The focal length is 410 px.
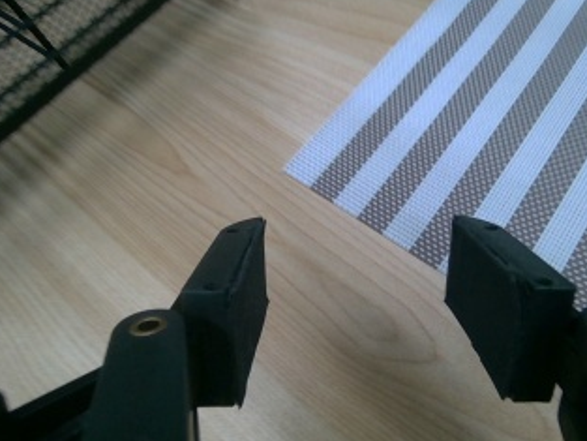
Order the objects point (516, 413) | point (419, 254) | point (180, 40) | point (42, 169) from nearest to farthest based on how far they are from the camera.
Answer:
point (516, 413) < point (419, 254) < point (42, 169) < point (180, 40)

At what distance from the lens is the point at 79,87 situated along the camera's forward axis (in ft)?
0.68

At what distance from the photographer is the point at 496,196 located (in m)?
0.14

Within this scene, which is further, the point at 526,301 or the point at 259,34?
the point at 259,34

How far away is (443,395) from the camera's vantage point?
0.12 metres

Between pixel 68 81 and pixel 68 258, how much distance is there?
0.07m

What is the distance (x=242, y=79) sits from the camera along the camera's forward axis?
0.19 m

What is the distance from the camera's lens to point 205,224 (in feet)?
0.52

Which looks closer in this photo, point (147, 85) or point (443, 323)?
point (443, 323)

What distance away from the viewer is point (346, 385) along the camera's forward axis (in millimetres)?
126

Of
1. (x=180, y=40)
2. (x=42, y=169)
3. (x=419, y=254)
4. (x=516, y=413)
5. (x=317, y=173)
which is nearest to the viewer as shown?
(x=516, y=413)

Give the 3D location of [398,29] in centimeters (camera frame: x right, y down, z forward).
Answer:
(5.0, -9.0, 18.8)

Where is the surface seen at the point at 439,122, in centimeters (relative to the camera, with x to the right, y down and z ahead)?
(6.0, -4.0, 16.2)

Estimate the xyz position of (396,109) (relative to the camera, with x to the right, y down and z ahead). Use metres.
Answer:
(0.044, -0.046, 0.168)

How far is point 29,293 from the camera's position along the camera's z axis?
160mm

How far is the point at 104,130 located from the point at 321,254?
118 millimetres

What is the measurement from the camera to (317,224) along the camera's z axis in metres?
0.15

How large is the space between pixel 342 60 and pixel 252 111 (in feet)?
0.16

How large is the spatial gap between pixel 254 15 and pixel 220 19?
0.02 m

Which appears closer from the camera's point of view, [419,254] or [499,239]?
[499,239]

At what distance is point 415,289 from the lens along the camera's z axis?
13.5 cm

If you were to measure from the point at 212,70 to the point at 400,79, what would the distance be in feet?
0.29

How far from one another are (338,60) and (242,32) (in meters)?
0.05
